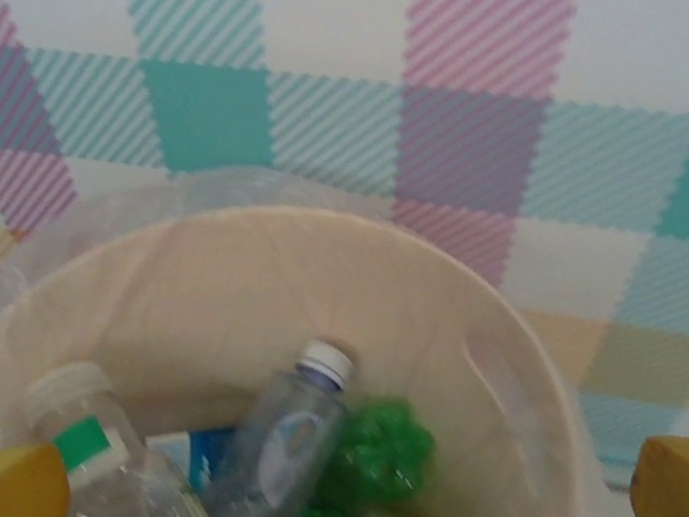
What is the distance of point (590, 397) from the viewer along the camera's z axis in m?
0.499

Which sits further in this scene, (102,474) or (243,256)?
(243,256)

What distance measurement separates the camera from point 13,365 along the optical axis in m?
0.263

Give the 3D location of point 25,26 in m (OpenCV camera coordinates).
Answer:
(-0.213, -0.155, 0.375)

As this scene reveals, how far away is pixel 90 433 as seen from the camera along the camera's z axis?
0.864ft

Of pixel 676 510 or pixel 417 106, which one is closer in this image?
pixel 676 510

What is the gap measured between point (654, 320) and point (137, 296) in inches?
14.53

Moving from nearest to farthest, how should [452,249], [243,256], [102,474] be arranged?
[102,474], [243,256], [452,249]

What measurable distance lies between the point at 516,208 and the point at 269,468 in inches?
9.17

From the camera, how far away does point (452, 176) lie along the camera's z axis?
0.386 m

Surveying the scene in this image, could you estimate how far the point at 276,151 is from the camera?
401 millimetres

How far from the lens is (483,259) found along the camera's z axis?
0.426 meters

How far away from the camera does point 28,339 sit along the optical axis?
26.8cm

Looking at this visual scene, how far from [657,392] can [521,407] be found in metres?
0.287

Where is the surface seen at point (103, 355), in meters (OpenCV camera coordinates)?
(-0.134, 0.054, 0.316)

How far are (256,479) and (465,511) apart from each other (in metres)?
0.128

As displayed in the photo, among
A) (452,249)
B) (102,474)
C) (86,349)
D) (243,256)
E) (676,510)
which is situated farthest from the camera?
(452,249)

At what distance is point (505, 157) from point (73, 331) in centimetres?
27.5

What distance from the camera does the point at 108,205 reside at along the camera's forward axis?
293 mm

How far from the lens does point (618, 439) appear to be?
0.528 metres

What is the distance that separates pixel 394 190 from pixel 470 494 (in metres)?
0.202

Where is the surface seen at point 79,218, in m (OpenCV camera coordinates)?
(-0.134, -0.020, 0.286)

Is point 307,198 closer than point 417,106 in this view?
Yes
